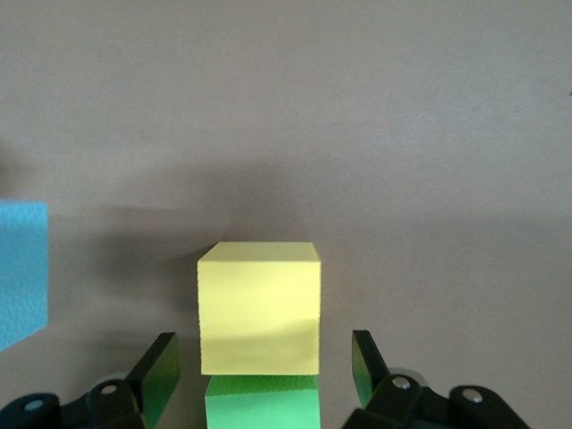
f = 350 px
* **further back: the green block @ [264, 402] or point [493, 147]:** Point [493, 147]
* **point [426, 343] / the yellow block @ [259, 304] distance:** 13.8 centimeters
* **real distance point [145, 136] to the green block @ [264, 402]:** 17.9 centimeters
